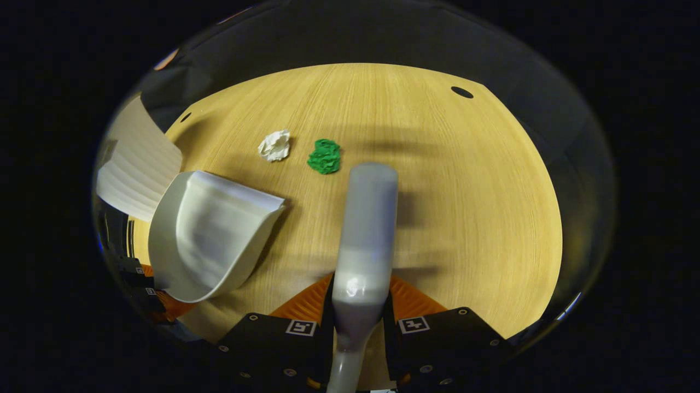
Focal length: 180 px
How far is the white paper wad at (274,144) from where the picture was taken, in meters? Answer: About 0.187 m.
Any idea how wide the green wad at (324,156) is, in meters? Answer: About 0.032 m.
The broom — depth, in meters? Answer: About 0.110 m.
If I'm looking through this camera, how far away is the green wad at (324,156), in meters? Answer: About 0.180 m.
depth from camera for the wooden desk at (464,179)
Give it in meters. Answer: About 0.172 m.
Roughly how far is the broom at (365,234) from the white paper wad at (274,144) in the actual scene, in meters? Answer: About 0.163 m.
